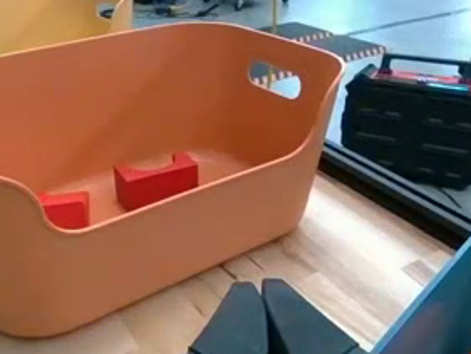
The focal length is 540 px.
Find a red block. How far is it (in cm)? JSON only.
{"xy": [144, 185], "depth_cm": 41.8}
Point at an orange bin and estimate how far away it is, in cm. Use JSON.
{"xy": [7, 133], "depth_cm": 40.8}
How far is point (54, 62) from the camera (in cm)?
41.1
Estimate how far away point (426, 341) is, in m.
0.225
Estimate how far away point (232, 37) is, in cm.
44.8
